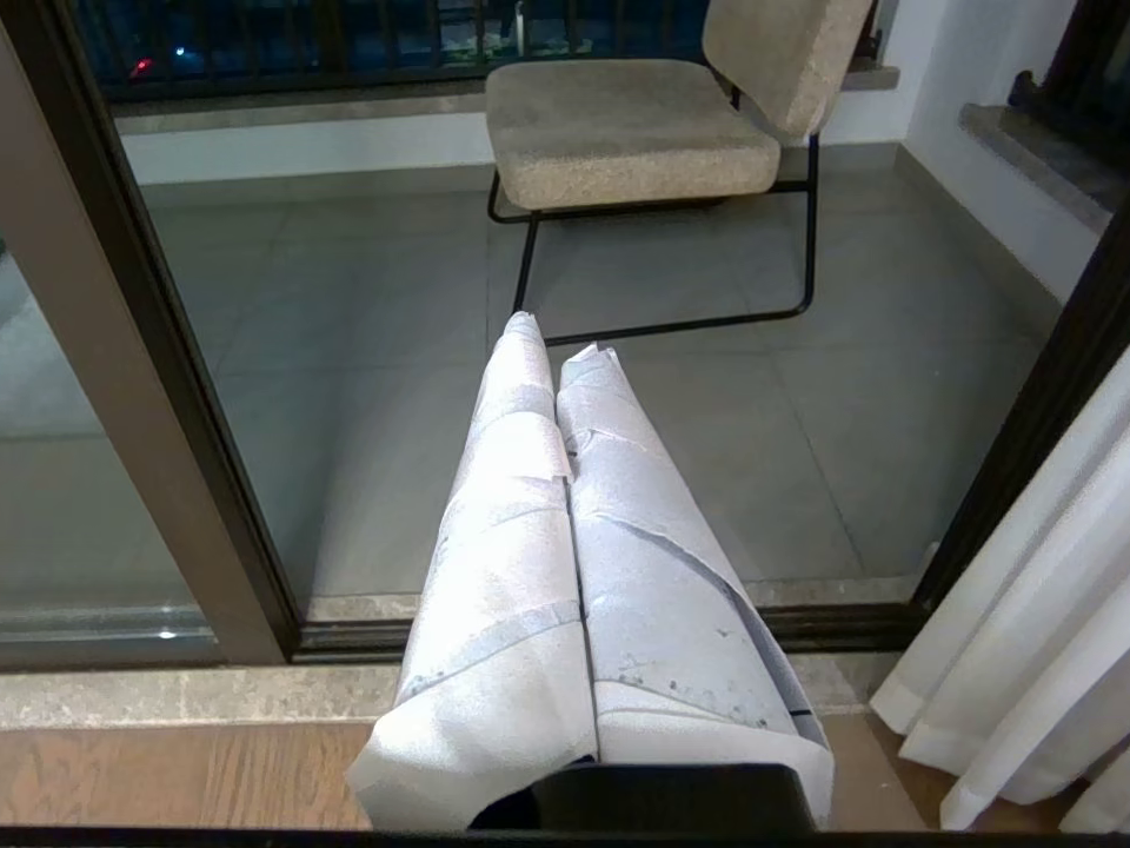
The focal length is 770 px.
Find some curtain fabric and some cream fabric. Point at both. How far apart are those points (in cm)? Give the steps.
Curtain fabric: pixel (1064, 678), depth ≈ 73.8 cm
Cream fabric: pixel (619, 131), depth ≈ 152.1 cm
Gap in the image plane ≈ 89.3 cm
Depth gap = 152.1 - 73.8 = 78.3 cm
Straight-line distance = √(gap in the image plane² + depth gap²) = √(89.3² + 78.3²) = 118.8 cm
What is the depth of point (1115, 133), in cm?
154.3
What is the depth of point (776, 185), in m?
1.551
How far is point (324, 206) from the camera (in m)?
2.163
